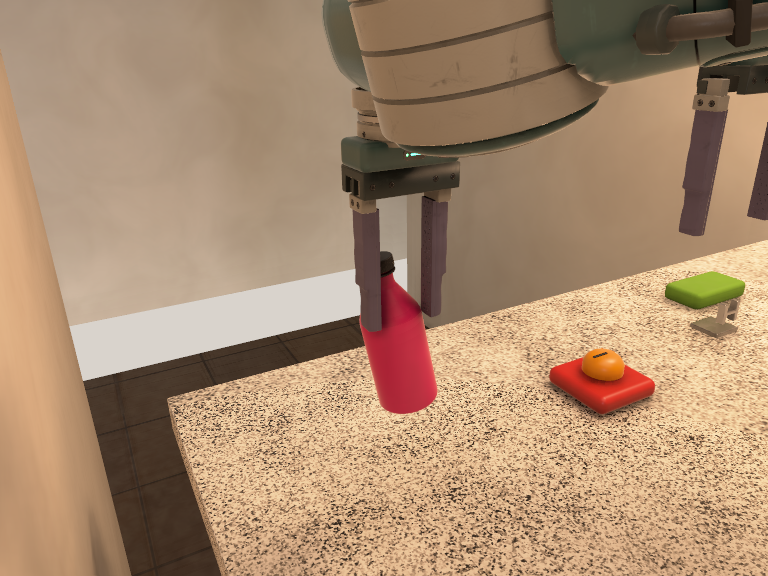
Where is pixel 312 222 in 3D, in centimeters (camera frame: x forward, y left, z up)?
(362.0, 43.5, 39.8)

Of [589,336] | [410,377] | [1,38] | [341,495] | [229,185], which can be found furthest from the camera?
[229,185]

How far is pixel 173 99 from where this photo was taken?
3.032 m

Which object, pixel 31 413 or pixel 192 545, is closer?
pixel 31 413

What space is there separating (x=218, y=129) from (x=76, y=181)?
0.751 metres

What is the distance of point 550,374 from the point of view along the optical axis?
0.806 m

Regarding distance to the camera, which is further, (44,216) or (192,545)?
(44,216)

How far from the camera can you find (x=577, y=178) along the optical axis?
1.951 m

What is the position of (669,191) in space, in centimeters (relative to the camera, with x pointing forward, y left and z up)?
(165.8, -79.4, 26.9)

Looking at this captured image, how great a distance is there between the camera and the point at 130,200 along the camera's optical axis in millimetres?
3096

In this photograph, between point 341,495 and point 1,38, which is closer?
point 341,495

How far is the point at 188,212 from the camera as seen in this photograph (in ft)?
10.679

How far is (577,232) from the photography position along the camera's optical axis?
6.558 ft

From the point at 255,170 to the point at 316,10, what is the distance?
36.25 inches

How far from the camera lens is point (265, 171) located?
11.088ft

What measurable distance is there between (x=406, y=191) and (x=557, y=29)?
0.266 m

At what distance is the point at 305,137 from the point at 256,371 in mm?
1448

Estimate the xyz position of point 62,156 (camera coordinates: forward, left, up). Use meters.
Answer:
(2.886, 1.558, 0.637)

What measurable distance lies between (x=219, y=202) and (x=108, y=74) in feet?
2.695

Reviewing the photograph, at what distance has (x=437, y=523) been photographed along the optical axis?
584mm

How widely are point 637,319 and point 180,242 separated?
9.136ft

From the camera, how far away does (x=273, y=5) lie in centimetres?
310.6

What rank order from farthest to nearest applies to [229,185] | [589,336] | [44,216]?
[229,185]
[44,216]
[589,336]
